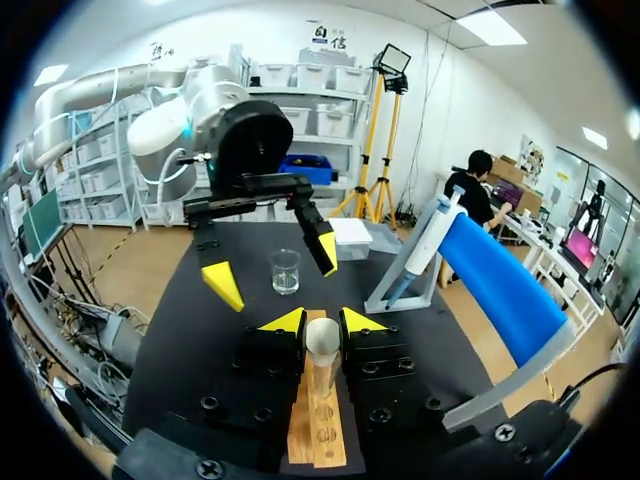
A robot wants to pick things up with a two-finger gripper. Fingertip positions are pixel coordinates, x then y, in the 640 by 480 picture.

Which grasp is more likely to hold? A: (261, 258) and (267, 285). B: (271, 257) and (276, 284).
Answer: B

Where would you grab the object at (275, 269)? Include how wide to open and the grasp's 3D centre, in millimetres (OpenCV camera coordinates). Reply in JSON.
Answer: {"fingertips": [[264, 269], [304, 268]], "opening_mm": 86, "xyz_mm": [-85, 74, 441]}

